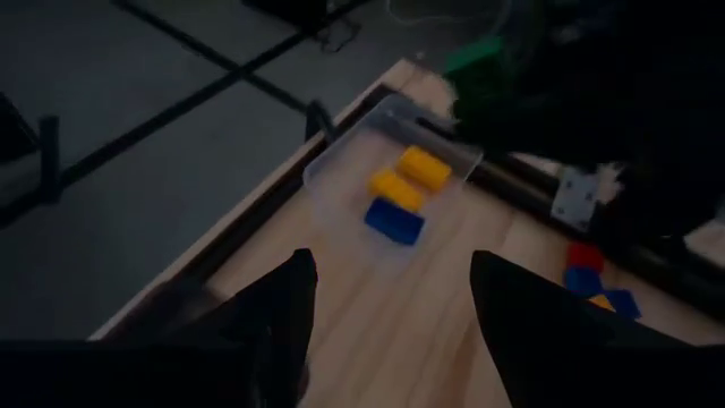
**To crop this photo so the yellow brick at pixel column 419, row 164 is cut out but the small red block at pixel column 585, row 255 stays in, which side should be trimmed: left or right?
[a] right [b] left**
b

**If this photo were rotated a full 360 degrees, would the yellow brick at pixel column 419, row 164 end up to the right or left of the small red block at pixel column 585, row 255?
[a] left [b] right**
a

